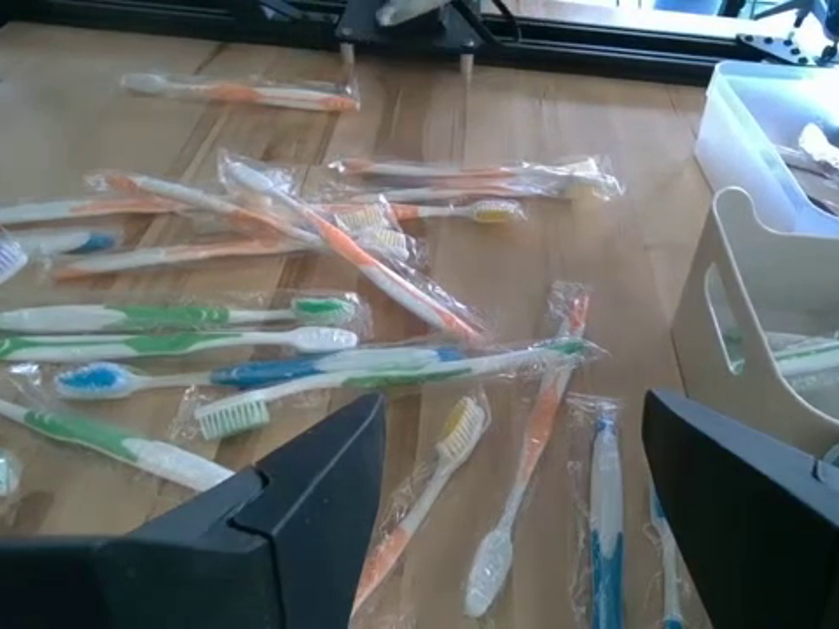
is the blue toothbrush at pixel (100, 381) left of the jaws Yes.
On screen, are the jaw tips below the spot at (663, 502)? No.
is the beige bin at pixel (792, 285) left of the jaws No.
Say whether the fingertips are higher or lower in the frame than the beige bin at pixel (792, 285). Lower.
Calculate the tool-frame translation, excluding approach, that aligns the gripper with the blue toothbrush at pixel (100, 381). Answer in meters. Left 0.18 meters; down 0.06 meters.
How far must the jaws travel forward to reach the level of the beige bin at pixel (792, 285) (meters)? 0.21 meters.
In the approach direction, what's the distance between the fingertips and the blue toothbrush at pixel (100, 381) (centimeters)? 13 centimeters.
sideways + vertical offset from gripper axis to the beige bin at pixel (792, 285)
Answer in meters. Right 0.17 meters; down 0.04 meters.
